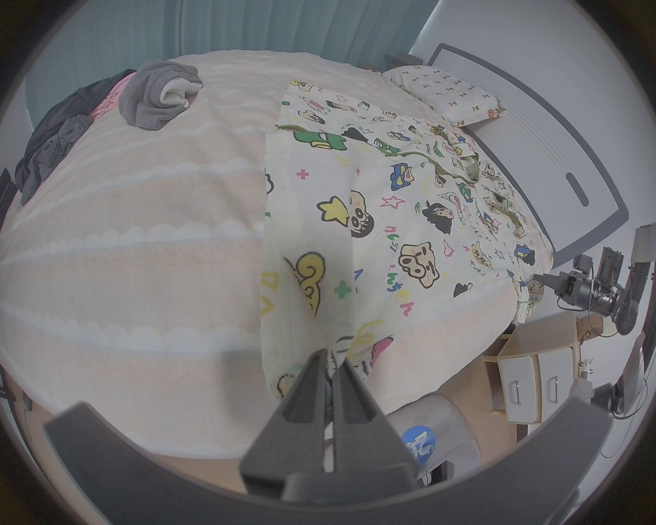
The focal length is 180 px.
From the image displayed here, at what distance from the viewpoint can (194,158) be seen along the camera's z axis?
0.137 meters

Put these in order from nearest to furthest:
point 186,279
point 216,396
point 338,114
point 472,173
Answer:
point 216,396
point 186,279
point 338,114
point 472,173

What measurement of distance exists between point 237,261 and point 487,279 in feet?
0.906

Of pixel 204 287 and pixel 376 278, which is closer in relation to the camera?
pixel 204 287

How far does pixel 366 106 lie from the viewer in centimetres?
29.8

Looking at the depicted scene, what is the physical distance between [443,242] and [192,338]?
9.06 inches

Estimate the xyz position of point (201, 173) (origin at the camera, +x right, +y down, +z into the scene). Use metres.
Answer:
(-0.117, -0.083, 0.133)

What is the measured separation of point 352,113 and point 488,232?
31.3 cm

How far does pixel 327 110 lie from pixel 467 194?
283 mm

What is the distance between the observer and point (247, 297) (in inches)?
4.13

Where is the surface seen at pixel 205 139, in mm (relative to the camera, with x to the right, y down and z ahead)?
(-137, -139, 150)

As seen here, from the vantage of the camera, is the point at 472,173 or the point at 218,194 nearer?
the point at 218,194

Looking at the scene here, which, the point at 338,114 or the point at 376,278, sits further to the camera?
the point at 338,114

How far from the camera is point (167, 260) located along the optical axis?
0.098 meters

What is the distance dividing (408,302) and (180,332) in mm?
156

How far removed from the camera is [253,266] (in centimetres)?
11.3

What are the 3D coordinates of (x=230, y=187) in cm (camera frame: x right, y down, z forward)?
(-8.3, -6.5, 13.5)

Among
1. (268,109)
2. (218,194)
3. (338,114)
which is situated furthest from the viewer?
(338,114)

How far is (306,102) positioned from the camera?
0.739 feet

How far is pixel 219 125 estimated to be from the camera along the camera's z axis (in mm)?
163

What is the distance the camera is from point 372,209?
0.148 m

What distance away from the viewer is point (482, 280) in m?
0.174

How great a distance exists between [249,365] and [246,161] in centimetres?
17.6
